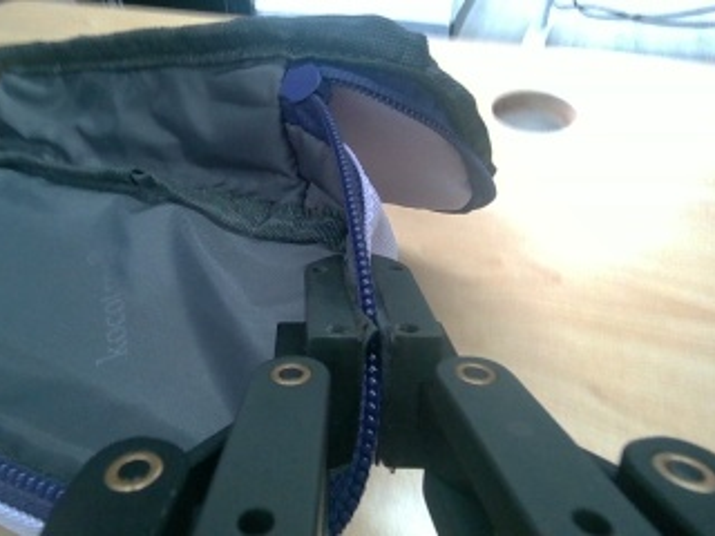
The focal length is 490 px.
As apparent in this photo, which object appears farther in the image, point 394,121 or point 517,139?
point 517,139

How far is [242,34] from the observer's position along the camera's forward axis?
141 mm

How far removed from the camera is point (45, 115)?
178 millimetres

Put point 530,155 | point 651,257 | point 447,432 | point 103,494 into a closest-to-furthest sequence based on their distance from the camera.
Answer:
1. point 103,494
2. point 447,432
3. point 651,257
4. point 530,155

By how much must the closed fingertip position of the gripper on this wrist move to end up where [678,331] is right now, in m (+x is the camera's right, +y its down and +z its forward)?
(0.128, 0.019, 0.092)

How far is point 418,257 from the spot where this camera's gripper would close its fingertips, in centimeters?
12.3

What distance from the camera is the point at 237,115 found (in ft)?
0.509

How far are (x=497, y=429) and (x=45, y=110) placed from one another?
0.198 metres

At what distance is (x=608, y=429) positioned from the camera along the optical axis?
0.178 metres

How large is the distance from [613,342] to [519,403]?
156 mm

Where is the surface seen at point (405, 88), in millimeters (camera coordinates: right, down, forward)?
(13, -48, 131)

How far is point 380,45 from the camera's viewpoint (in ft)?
0.410

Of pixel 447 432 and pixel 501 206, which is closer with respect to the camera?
pixel 447 432

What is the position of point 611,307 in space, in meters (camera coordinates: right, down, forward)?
(0.105, 0.016, 0.213)

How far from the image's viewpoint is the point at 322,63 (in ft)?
0.425

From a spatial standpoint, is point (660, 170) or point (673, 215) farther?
point (660, 170)

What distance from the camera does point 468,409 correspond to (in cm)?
6.5

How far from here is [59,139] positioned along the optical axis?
17.8 cm

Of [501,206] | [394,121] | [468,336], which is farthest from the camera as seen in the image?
[501,206]

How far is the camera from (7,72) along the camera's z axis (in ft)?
0.589

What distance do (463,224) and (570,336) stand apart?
7.3 centimetres

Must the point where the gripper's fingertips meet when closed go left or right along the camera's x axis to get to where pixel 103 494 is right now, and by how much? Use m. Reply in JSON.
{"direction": "left", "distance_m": 0.023}

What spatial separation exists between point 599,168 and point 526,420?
246 millimetres

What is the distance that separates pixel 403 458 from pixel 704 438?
151 mm

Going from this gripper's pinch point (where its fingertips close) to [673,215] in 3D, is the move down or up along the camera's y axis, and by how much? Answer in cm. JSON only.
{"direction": "up", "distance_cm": 3.2}

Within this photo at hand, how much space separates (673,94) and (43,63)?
13.62 inches

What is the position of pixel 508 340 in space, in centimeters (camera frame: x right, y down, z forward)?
(6.0, 2.9, 20.2)
